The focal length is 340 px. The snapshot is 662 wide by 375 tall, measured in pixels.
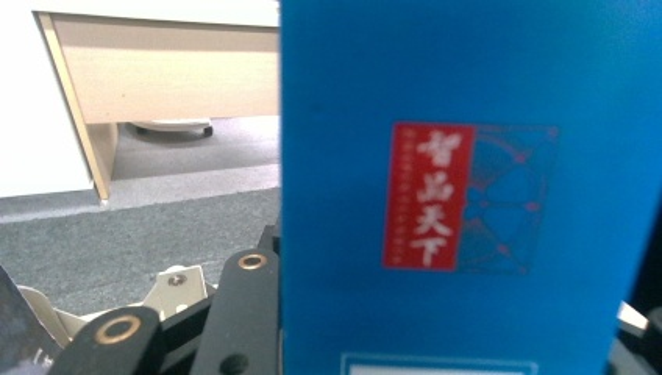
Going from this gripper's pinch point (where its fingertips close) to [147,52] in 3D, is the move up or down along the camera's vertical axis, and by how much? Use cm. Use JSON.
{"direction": "up", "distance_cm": 46.1}

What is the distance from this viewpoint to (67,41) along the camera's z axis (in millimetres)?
1026

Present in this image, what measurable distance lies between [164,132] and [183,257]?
95.1cm

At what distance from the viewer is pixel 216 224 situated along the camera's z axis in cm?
133.3

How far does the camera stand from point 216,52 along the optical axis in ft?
3.970

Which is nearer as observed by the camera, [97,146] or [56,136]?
[56,136]

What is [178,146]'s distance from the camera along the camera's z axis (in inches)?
69.48

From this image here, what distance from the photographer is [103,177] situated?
134.9 cm

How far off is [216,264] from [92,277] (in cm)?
37.2

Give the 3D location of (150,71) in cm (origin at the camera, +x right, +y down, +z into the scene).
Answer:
(-62.8, -40.4, 116.7)

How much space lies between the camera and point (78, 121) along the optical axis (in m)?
1.151

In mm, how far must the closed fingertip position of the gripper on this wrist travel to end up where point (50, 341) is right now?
165

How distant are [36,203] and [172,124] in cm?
66.3

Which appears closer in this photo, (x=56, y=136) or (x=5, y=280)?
(x=5, y=280)

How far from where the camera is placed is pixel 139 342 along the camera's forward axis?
61 millimetres

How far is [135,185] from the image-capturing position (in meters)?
1.463

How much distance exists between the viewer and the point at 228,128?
6.506 feet

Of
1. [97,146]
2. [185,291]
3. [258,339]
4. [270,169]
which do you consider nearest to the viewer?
[258,339]

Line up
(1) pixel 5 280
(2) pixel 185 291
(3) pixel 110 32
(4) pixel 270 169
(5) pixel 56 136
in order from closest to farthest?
(1) pixel 5 280, (2) pixel 185 291, (3) pixel 110 32, (5) pixel 56 136, (4) pixel 270 169

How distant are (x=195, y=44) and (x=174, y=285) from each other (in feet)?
3.875

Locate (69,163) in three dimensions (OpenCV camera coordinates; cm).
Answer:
(-95.1, -8.8, 121.7)

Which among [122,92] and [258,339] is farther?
[122,92]

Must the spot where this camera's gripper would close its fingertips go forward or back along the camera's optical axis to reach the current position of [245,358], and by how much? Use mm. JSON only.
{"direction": "back", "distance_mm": 57}

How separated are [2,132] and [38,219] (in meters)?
0.331

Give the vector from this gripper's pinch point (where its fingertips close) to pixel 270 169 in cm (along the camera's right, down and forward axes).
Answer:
(-31.5, -9.8, 158.7)

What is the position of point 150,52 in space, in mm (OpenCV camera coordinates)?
(-610, -455, 1131)

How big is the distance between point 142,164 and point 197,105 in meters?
0.516
